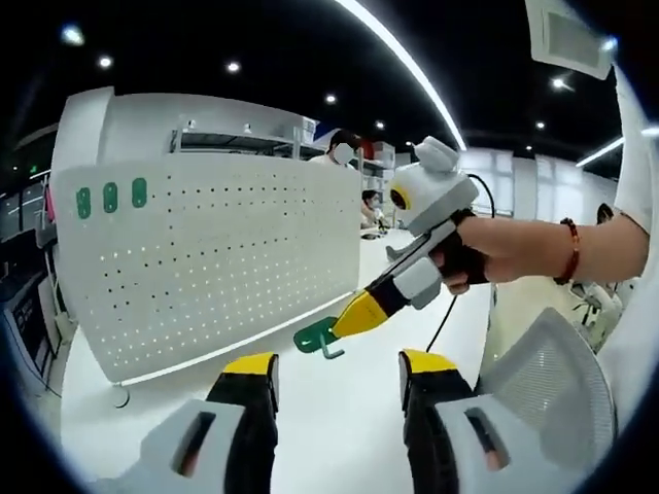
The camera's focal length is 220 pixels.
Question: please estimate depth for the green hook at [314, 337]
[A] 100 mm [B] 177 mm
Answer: [B]

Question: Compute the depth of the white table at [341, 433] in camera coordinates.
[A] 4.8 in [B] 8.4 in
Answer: [B]

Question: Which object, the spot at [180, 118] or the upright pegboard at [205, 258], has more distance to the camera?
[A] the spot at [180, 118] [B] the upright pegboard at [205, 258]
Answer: [A]

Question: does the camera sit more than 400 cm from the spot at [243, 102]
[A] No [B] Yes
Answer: [A]

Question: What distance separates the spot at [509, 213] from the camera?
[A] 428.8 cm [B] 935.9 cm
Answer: [A]

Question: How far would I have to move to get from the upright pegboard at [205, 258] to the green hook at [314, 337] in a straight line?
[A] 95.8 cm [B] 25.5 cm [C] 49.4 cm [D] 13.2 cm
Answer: [B]

